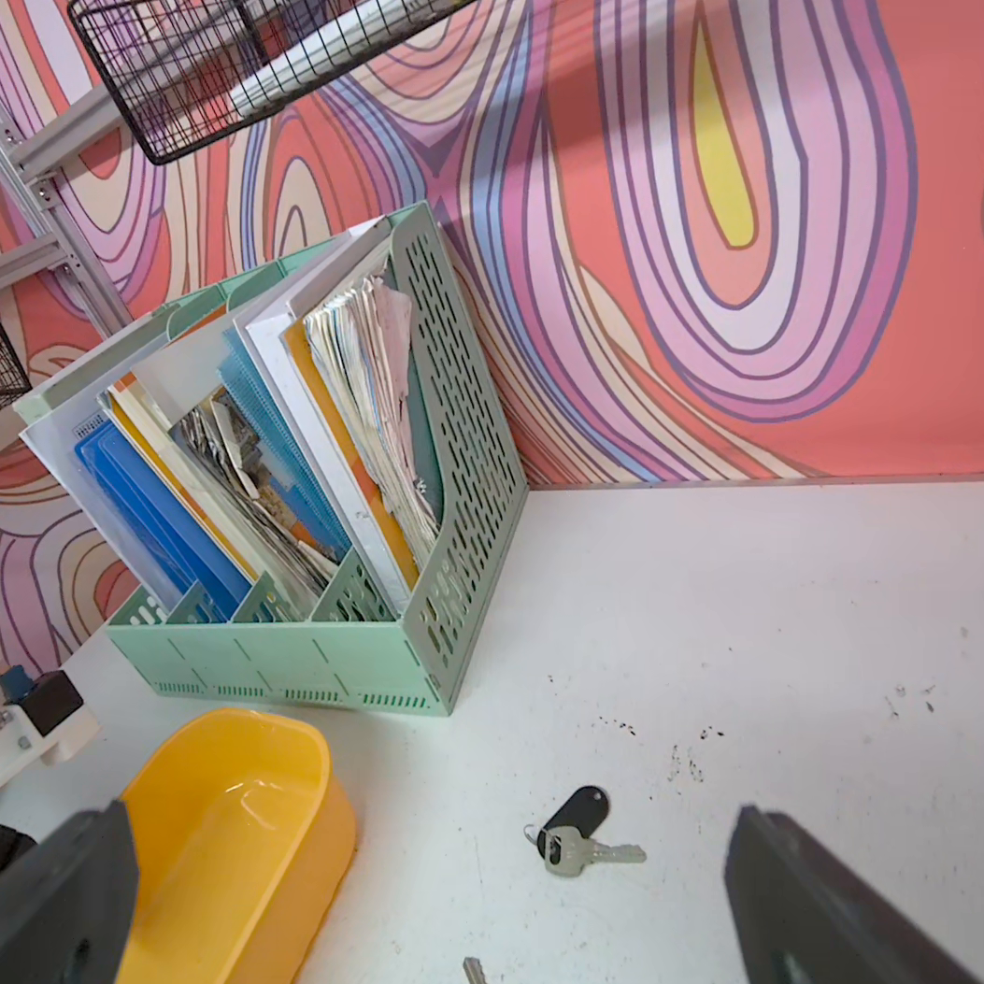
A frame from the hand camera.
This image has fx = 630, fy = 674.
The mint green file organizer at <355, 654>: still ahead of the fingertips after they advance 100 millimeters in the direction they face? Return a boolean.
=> True
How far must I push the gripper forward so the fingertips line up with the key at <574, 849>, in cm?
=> Roughly 16.8 centimeters.
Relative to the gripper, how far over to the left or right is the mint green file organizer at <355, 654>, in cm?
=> 6.5 centimeters left.
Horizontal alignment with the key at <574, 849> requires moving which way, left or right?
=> Right.
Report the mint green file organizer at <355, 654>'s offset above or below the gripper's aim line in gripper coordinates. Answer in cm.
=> 21.5 centimeters down.
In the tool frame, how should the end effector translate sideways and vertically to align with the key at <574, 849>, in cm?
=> 7.3 centimeters right, 23.5 centimeters down.
